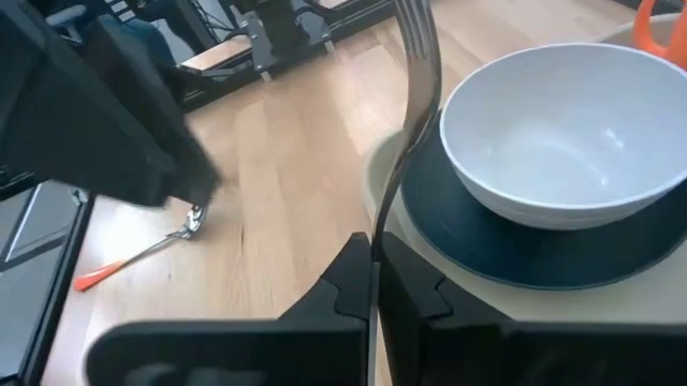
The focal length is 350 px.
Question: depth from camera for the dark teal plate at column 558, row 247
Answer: 23.6 centimeters

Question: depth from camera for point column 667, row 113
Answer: 21.5 centimeters

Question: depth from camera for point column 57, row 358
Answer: 35.2 centimeters

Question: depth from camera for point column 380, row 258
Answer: 8.6 centimeters

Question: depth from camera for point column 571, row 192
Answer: 24.7 centimeters

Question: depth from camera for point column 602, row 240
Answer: 22.6 centimeters

